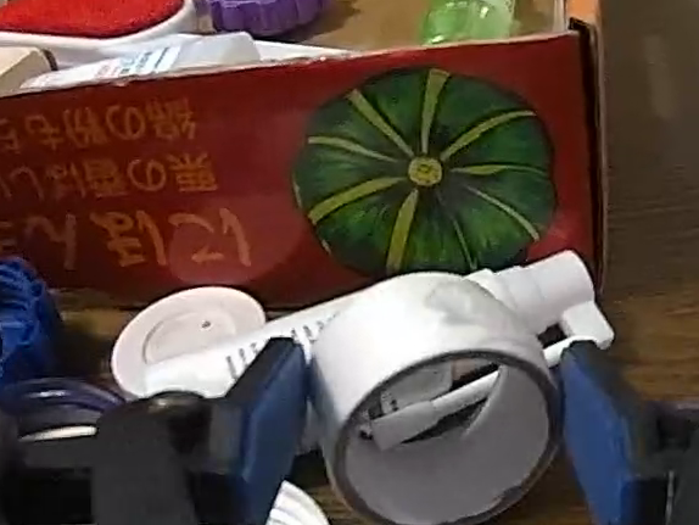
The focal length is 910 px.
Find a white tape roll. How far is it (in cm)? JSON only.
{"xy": [407, 336], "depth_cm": 14.3}
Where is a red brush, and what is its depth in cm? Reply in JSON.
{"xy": [96, 7], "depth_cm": 37.8}
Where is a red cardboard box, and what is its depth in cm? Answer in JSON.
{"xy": [298, 183], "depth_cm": 20.4}
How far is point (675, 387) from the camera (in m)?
0.187
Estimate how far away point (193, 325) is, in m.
0.214
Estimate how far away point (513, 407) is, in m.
0.154
